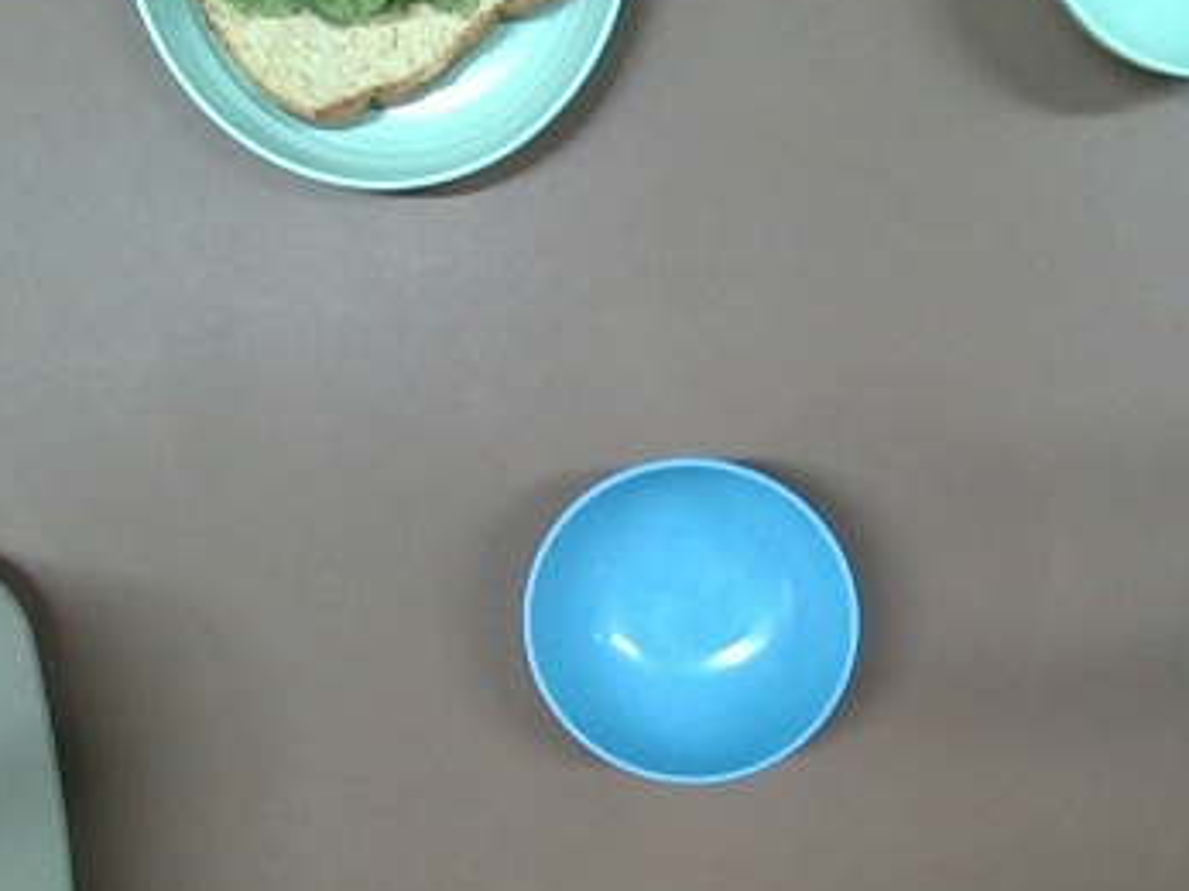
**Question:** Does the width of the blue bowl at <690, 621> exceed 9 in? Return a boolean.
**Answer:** False

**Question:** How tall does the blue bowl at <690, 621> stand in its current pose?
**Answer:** 1.4 in.

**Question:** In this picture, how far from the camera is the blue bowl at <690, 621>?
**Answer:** 23.2 in.

